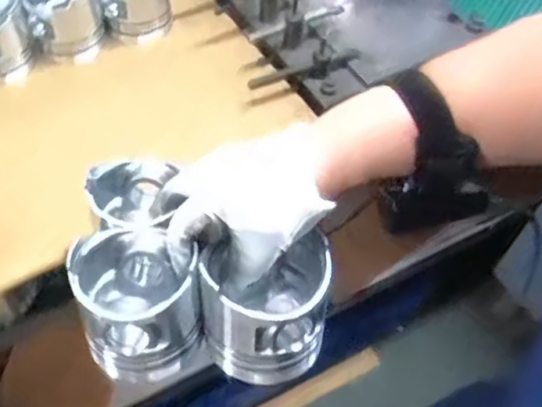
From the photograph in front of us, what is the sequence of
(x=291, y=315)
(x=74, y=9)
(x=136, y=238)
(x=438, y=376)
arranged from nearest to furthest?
(x=291, y=315), (x=136, y=238), (x=74, y=9), (x=438, y=376)

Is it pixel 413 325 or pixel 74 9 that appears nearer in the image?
pixel 74 9

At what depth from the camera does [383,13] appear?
31.53 inches

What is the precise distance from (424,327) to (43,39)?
4.254 ft

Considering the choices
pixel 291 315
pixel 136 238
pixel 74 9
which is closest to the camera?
pixel 291 315

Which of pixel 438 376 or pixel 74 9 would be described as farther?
pixel 438 376

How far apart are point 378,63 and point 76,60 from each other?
39.9cm

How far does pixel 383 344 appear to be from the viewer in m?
1.627

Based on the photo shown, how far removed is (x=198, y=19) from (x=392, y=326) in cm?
110.4

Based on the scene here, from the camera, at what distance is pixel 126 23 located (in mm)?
733

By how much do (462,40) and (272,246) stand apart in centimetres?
52.9

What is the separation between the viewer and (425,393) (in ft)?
4.948

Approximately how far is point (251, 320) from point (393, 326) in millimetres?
1326

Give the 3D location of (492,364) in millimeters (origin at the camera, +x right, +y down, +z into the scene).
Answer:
(573, 419, 1595)

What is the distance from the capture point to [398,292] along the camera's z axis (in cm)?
163.8

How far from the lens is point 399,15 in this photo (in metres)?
0.809

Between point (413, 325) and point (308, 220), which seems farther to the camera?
point (413, 325)

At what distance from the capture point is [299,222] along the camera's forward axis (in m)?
0.387

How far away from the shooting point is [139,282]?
45.3 cm

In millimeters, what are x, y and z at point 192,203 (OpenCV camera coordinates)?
(-58, 0, 417)

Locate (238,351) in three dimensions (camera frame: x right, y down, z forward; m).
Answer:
(-0.023, 0.104, 0.407)

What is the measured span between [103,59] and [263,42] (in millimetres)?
223

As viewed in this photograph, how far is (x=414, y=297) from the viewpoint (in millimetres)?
1632
